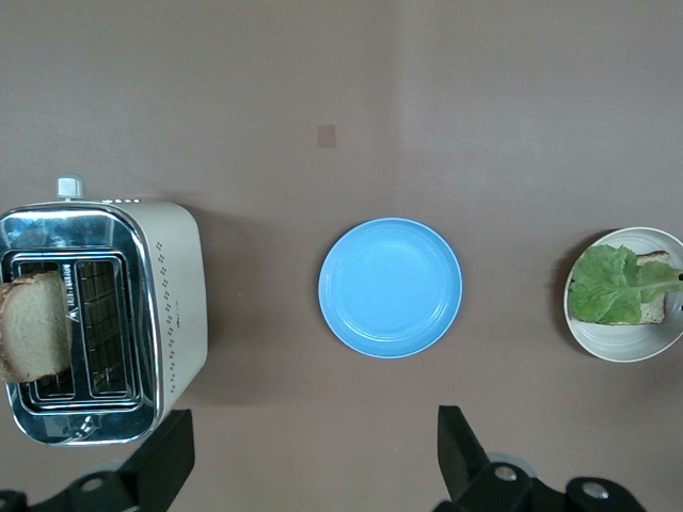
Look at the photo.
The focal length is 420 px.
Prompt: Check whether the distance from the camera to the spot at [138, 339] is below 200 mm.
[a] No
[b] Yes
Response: a

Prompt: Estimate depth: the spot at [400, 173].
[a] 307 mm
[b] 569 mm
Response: b

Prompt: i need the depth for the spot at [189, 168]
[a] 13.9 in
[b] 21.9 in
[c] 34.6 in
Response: b

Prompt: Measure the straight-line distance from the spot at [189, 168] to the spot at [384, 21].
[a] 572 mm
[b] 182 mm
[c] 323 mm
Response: c

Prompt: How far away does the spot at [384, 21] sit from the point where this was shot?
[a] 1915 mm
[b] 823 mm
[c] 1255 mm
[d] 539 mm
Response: d

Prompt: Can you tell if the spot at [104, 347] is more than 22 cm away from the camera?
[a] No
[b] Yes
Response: b

